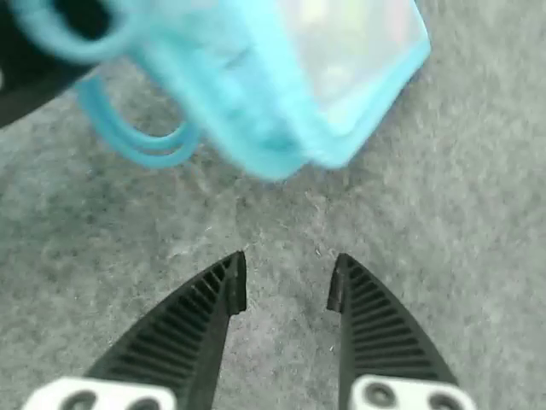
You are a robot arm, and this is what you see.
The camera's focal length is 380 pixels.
Q1. camera to point (200, 342) distance pls
In metres, please. Just the number.
A1. 0.091

Q2. Let me know the depth of point (451, 319). In metres, please. Just the number.
A2. 0.232

Q3. In this image, which is closer: point (87, 312) or point (444, 167)?
A3. point (87, 312)

Q4. In terms of depth, which comes first from the camera: point (95, 322) or point (412, 346)?
A4. point (412, 346)

Q5. what depth is point (65, 298) at
In metres, please. Just the number.
A5. 0.191

Q6. Now find how far point (412, 346) is from point (444, 167). In metres, please. Just the number.
A6. 0.172

